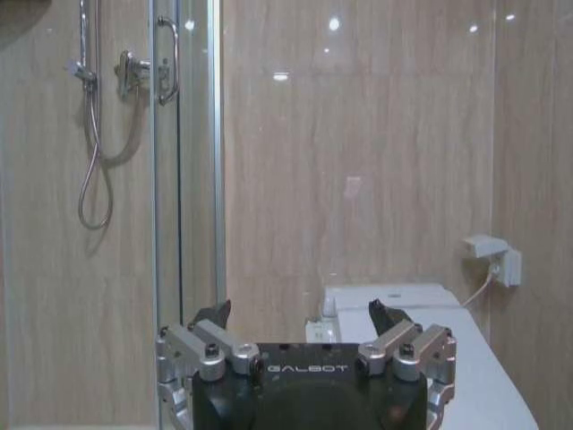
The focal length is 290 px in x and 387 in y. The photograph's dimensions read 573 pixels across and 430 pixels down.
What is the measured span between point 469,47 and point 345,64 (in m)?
0.488

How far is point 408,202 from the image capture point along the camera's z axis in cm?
111.5

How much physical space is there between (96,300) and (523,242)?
5.241ft

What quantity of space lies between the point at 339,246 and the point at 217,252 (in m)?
0.470

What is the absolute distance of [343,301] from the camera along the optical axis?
87.4cm

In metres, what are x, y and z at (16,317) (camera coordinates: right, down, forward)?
(-1.043, 0.286, 1.130)

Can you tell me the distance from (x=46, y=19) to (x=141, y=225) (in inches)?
28.53

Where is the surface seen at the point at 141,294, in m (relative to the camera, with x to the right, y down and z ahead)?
(-0.560, 0.219, 1.125)

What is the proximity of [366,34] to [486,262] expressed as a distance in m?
0.801

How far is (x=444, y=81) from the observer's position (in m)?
1.118

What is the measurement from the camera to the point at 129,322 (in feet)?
3.685

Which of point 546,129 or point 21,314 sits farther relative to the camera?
point 21,314

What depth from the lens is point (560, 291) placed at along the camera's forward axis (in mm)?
885

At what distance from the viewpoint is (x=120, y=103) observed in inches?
44.86

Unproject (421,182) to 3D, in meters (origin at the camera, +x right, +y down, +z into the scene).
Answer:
(0.519, -0.106, 1.116)

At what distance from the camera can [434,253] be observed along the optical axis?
110.4 cm

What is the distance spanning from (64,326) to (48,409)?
0.240m

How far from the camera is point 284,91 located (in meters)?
1.138

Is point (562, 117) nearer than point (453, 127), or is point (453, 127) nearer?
point (562, 117)

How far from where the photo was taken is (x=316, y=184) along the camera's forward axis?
1126mm
